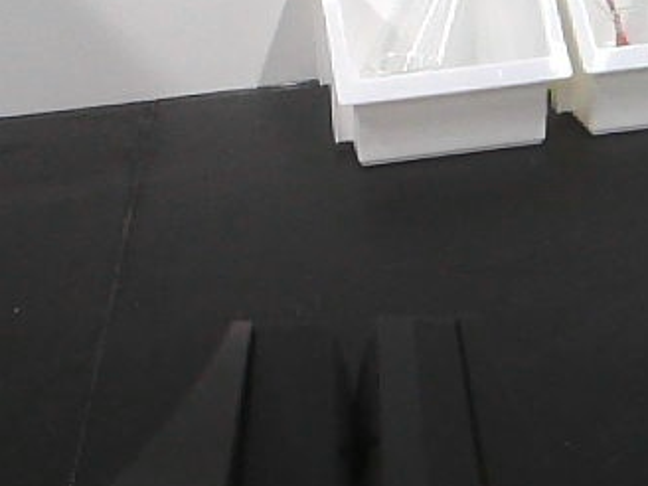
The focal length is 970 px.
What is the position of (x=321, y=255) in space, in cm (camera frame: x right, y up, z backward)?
(-0.1, -0.7, -54.4)

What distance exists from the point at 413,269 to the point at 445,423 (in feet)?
1.396

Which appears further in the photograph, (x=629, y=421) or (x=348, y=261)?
(x=348, y=261)

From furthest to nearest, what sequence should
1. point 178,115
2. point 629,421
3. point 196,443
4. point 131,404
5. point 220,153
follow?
point 178,115 → point 220,153 → point 131,404 → point 629,421 → point 196,443

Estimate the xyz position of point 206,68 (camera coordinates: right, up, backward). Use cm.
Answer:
(-10.0, 14.8, -82.0)

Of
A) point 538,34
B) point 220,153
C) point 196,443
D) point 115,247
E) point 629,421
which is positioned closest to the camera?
point 196,443

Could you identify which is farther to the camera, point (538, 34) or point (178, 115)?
point (178, 115)

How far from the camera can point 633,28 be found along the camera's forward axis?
802 mm

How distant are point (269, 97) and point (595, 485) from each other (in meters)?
0.497

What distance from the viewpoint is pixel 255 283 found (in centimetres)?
52.3

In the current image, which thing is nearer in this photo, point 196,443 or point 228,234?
point 196,443

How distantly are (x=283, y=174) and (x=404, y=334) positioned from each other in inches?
21.41

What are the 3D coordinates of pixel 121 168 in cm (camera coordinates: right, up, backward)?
(-14.1, 5.2, -68.3)

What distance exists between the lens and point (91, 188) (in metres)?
0.659

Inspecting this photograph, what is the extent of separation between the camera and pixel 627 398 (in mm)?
408

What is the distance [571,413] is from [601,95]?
0.990 feet

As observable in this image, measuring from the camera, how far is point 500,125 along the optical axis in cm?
64.2

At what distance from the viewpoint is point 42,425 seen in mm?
429

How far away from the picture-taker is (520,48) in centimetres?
66.0

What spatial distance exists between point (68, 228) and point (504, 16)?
13.23 inches

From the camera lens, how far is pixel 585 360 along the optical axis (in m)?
0.433

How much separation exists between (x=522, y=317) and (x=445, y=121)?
0.202 metres

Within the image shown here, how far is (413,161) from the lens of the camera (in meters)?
0.647
